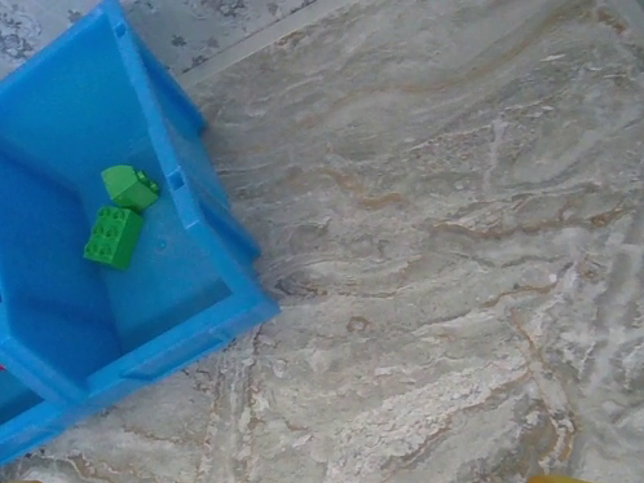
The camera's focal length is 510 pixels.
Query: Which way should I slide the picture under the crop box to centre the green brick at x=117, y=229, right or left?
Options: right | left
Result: right
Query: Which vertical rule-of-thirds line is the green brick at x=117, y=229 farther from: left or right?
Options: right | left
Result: right
